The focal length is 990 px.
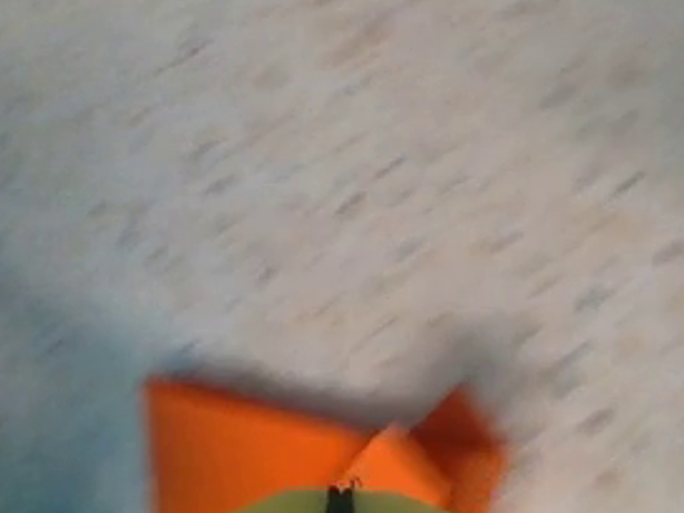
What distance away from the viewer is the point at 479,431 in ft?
0.50

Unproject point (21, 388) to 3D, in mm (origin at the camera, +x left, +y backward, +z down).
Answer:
(79, -243, 32)

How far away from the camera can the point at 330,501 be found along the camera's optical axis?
88 mm

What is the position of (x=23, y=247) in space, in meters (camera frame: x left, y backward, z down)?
(0.076, -0.234, -0.002)

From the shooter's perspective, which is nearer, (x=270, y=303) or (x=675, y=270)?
(x=675, y=270)

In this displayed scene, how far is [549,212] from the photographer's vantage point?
140 mm

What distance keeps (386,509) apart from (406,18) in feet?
0.29

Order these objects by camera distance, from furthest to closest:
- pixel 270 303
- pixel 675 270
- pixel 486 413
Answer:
pixel 270 303
pixel 486 413
pixel 675 270

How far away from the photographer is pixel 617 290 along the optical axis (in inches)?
5.32

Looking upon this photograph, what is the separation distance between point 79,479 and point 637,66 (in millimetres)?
162

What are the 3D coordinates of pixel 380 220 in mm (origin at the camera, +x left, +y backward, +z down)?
(-6, -161, -6)

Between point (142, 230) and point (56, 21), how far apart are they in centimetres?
5.2

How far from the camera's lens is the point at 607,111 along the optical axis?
0.433 ft

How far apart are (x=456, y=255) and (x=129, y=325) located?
0.284 ft

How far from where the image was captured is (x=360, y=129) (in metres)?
0.16

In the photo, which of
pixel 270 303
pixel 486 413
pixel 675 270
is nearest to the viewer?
pixel 675 270

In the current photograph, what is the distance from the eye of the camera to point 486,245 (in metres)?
0.15

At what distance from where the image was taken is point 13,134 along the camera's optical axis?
230 millimetres

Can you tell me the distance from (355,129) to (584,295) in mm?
47

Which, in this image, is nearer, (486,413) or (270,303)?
(486,413)

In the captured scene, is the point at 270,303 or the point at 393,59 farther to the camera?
the point at 270,303

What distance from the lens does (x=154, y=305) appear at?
20.3cm

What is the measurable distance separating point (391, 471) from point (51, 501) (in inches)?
4.78
